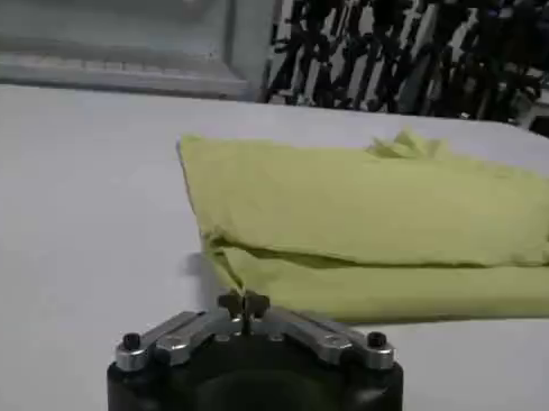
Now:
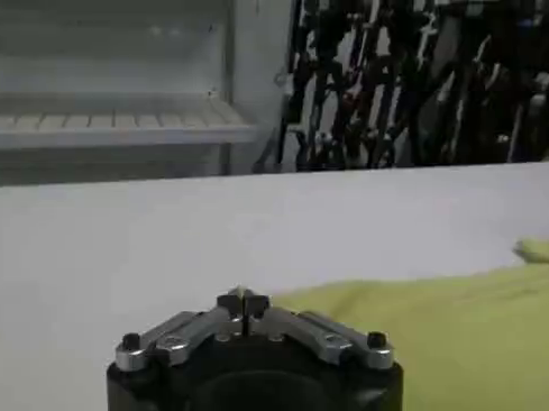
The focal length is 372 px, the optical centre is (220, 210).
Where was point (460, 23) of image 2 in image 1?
[438, 8]
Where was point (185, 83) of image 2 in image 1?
[190, 44]
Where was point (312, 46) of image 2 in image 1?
[303, 19]
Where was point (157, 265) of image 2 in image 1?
[150, 132]
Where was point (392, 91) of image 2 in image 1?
[373, 66]
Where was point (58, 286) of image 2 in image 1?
[87, 133]
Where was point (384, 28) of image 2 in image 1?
[369, 8]
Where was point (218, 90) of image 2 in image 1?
[218, 52]
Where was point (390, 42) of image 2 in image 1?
[374, 21]
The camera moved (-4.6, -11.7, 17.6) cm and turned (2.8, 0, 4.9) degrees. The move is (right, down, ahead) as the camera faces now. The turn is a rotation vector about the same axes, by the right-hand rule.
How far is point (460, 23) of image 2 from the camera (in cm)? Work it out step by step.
In image 1: (438, 8)
Lens distortion: small
With the camera's turn undone = (438, 8) rotated by (-2.8, 0, -4.9) degrees = (416, 14)
Parallax in x = 416 - 460 = -44 px
Pixels from centre = 416 - 220 = 196 px
Depth = (focal length · move right - pixels from centre · move ahead) / parallax = (372 · (-4.6) - 196 · 17.6) / (-44) = (-1711.2 - 3449.6) / (-44) = -5160.8 / (-44) = 117.3 cm
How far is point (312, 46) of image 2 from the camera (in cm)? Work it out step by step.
In image 1: (303, 19)
Lens distortion: small
With the camera's turn undone = (303, 19) rotated by (-2.8, 0, -4.9) degrees = (286, 35)
Parallax in x = 286 - 312 = -26 px
Pixels from centre = 286 - 220 = 66 px
Depth = (focal length · move right - pixels from centre · move ahead) / parallax = (372 · (-4.6) - 66 · 17.6) / (-26) = (-1711.2 - 1161.6) / (-26) = -2872.8 / (-26) = 110.5 cm
